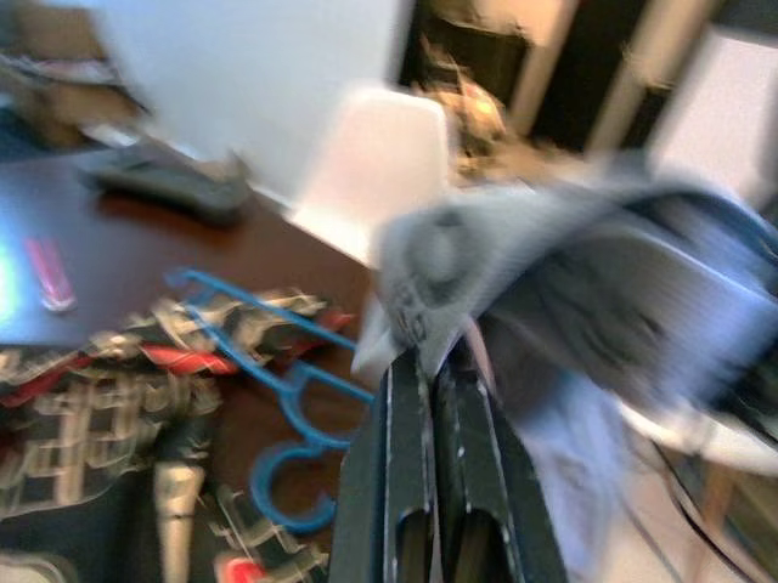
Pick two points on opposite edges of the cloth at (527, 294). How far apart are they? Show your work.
Physical size ≈ 7.2 cm
Edge pixels: (419, 212), (676, 406)
Size in the image = sqrt((676 - 419)^2 + (406 - 212)^2) = 322 px
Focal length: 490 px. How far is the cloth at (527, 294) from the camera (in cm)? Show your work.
Depth = focal length * physical size / size in the image = 490 * 7.2 / 322 = 11.0 cm
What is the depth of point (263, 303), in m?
0.466
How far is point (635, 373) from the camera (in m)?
0.106
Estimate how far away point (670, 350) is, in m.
0.101
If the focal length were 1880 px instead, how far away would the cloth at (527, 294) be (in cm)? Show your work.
Depth = focal length * physical size / size in the image = 1880 * 7.2 / 322 = 42.0 cm
